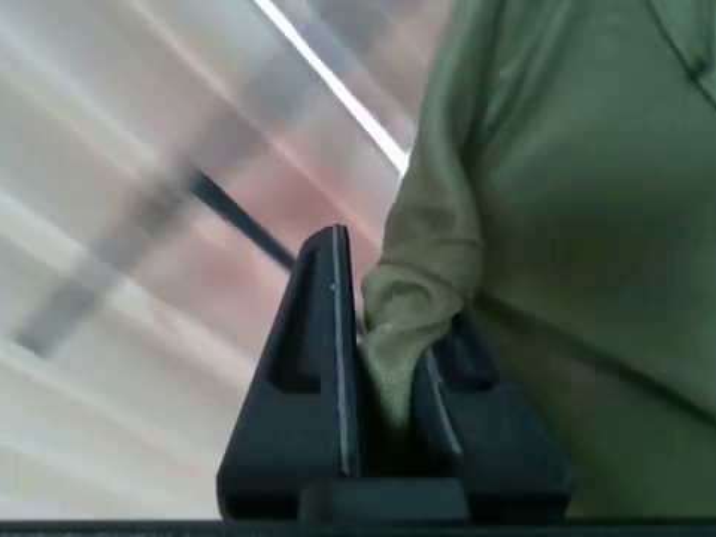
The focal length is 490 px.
| sensor-to-surface at [218, 76] distance | 0.60 m |
| the surface at [388, 38] depth | 0.61 m |
| the surface at [32, 348] depth value | 0.75 m |
| the surface at [258, 38] depth | 0.55 m |
| point-to-point distance the surface at [346, 91]–the surface at [258, 38] | 0.12 m |
| the surface at [73, 124] depth value | 0.58 m |
| the surface at [346, 91] depth (from camera) | 0.60 m |
| the surface at [27, 97] depth (from camera) | 0.56 m |
